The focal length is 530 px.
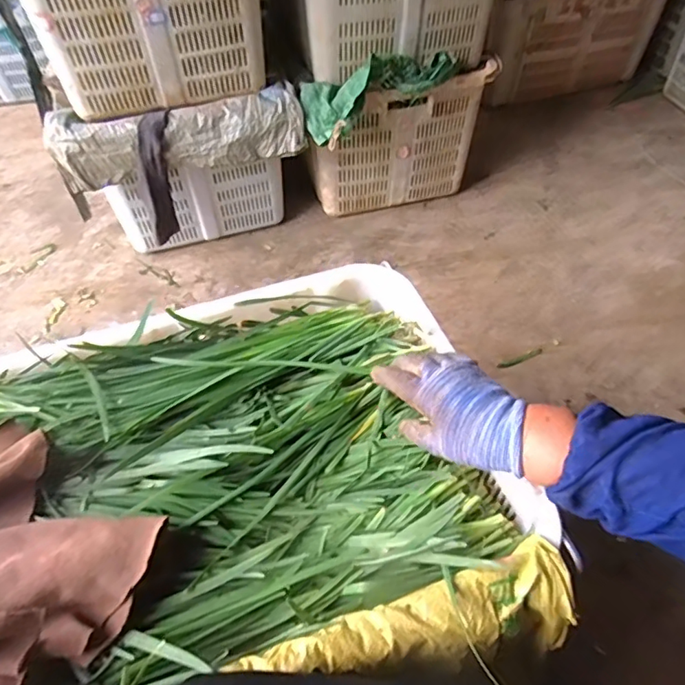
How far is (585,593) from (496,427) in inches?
23.56

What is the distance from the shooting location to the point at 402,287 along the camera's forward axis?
2.507 ft

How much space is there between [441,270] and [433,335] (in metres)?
0.656

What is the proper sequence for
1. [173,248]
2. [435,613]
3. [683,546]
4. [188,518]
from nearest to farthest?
[683,546], [435,613], [188,518], [173,248]

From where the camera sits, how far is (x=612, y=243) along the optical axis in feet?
4.398

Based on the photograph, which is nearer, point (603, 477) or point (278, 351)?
point (603, 477)

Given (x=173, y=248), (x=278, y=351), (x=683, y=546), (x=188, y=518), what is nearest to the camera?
(x=683, y=546)

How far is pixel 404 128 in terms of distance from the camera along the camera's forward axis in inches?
49.95

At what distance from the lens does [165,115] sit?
1077 mm

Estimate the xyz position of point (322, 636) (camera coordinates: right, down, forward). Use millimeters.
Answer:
(-17, 256, 462)

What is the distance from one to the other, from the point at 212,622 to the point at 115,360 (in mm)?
352

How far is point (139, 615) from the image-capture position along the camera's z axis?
50.3cm

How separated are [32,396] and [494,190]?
128.7cm

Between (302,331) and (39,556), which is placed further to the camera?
(302,331)

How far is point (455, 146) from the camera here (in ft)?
4.472

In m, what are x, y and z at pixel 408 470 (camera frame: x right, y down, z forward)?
(0.073, 0.141, 0.588)

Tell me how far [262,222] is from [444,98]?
1.788ft

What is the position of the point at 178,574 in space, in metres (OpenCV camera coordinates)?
(-0.164, 0.232, 0.532)

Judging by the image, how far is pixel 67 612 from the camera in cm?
47.9

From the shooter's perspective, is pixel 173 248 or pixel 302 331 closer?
pixel 302 331

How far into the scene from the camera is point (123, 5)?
95.0 cm

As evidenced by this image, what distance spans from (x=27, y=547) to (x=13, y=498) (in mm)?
66

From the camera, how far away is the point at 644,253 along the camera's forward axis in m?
1.320
